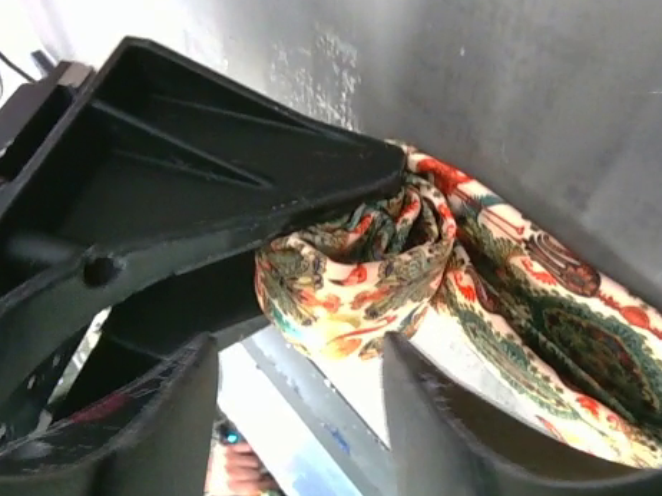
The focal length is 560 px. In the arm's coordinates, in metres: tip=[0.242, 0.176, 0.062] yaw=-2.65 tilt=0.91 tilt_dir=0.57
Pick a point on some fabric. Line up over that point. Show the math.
Fabric: pixel (616, 380)
Going straight down, the gripper lands at: (313, 334)
Offset right in the picture ≈ 0.059 m
Offset up in the picture ≈ 0.013 m, ignoring height (the point only appears below the landing spot because of the viewpoint)
Picture right, in the arm's axes = (cos(yaw), sin(yaw)) = (cos(-2.65), sin(-2.65)) = (-0.882, -0.472)
Picture up, in the arm's axes = (-sin(yaw), cos(yaw)) = (0.472, -0.882)
Move = offset right × picture right + offset up × picture up = 0.059 × (-0.882, -0.472) + 0.013 × (0.472, -0.882) = (-0.046, -0.039) m
Goal = tip + move = (0.242, 0.176) + (-0.046, -0.039) = (0.196, 0.137) m
Length of the move = √((-0.046)² + (-0.039)²) = 0.060 m
Already lined up (within 0.02 m)? 0.060 ≥ 0.02, so no
